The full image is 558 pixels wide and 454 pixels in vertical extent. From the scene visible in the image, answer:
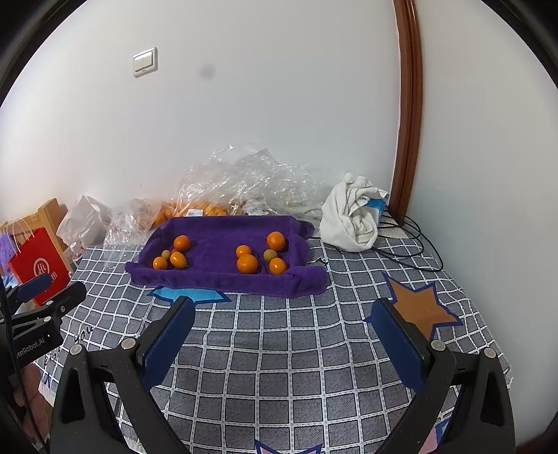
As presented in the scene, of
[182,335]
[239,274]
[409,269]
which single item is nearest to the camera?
[182,335]

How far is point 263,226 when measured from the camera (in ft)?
1.718

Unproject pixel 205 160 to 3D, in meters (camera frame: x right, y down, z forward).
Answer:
(-0.225, -0.223, 0.567)

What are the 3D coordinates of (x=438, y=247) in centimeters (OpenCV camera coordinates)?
(42.7, 2.6, 47.9)

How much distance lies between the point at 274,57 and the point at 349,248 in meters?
0.545

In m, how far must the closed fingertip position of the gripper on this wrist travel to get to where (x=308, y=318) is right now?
0.220

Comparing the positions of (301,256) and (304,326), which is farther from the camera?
(301,256)

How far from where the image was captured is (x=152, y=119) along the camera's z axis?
505mm

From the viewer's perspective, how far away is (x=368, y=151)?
23.51 inches

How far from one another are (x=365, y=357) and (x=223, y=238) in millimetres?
398

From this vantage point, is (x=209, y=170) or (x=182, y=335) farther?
(x=209, y=170)

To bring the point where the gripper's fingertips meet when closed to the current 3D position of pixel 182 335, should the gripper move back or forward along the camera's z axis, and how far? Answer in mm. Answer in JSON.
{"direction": "back", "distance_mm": 39}

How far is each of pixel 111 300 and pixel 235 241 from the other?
1.055ft

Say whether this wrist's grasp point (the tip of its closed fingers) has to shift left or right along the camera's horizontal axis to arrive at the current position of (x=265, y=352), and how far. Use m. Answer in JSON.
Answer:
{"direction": "left", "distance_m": 0.026}

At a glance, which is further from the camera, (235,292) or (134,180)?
(134,180)

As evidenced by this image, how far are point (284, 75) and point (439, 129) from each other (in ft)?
1.481

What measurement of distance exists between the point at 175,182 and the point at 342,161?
1.756 feet

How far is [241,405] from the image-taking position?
209 millimetres

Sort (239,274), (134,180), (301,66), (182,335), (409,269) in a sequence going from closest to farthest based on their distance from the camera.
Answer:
1. (182,335)
2. (239,274)
3. (409,269)
4. (301,66)
5. (134,180)

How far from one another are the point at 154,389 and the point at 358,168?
2.421 ft

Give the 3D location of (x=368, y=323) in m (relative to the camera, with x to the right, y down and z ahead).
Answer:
(0.137, 0.136, 0.305)

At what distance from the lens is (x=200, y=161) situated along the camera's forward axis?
55.6 cm

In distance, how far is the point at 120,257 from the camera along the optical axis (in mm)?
441

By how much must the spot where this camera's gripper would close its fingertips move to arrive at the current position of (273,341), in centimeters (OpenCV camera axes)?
(-1.5, 11.7, 16.5)

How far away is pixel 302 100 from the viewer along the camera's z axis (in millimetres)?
516

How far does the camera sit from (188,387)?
0.729 ft

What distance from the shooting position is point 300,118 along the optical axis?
0.545 meters
